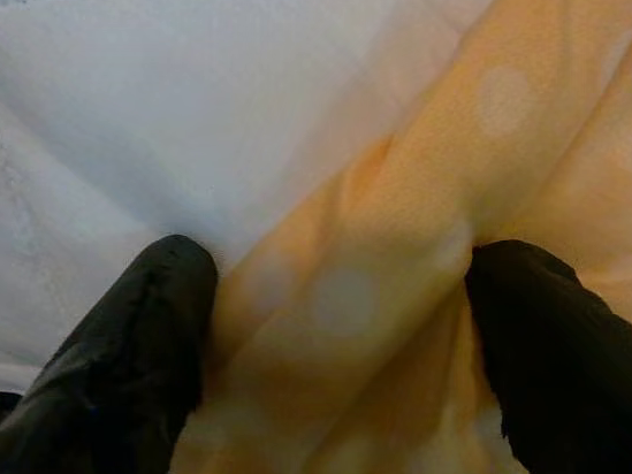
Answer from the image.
I need to know if the point at (607, 313) is closer than 50 mm to the camera. Reply YES or NO. Answer: NO
Distance between the point at (142, 367) and the point at (294, 230) please
(in millimetres) Just the number. Answer: 37
Where along the depth axis is the point at (294, 230), counting from the camera, in millimetres? Just the number. Answer: 89
For my depth test, please say which of the point at (93, 253) and the point at (142, 367) is the farther object. Answer: point at (93, 253)
